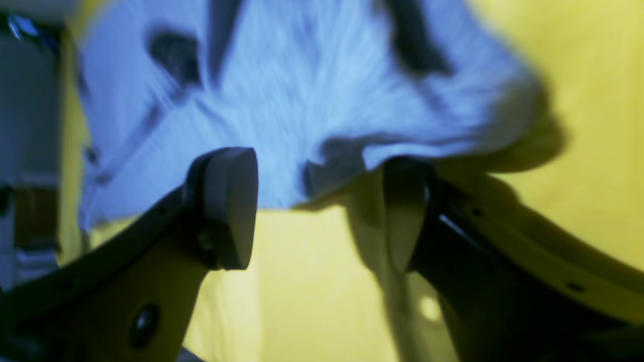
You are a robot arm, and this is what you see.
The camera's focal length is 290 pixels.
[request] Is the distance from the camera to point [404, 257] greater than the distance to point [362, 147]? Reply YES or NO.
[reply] NO.
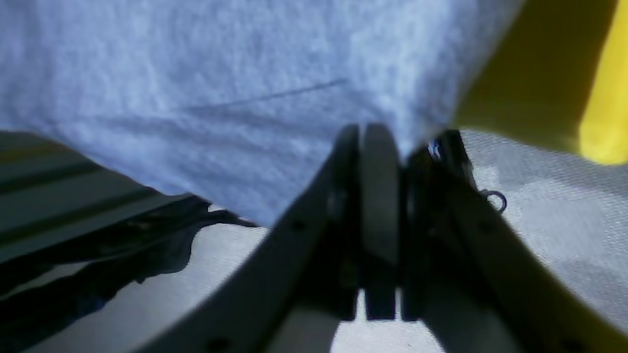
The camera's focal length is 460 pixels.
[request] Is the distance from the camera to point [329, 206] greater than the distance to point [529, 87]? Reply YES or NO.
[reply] NO.
